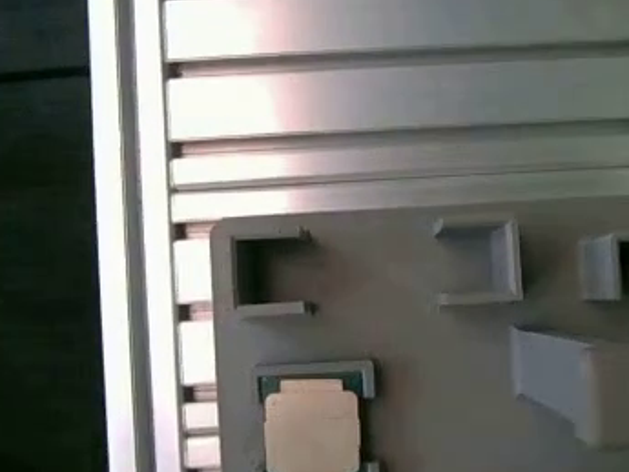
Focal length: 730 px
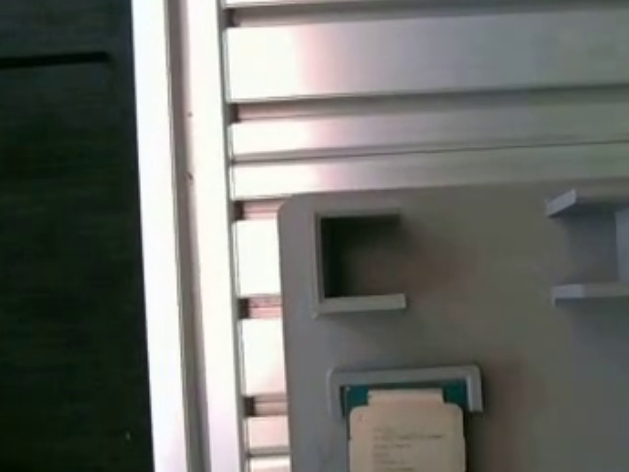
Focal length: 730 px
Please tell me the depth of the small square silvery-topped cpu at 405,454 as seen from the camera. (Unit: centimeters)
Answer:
26 centimetres
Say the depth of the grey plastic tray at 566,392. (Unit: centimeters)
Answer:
28 centimetres
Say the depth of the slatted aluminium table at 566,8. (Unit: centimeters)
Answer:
30 centimetres
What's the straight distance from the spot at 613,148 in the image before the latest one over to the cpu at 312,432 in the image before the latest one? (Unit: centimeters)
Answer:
20 centimetres
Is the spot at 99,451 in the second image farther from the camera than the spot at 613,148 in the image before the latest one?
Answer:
yes
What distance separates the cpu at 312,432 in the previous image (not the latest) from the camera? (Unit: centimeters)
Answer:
33 centimetres
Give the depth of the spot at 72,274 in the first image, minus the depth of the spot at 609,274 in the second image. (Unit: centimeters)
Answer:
95 centimetres
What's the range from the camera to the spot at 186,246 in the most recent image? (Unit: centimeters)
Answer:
30 centimetres
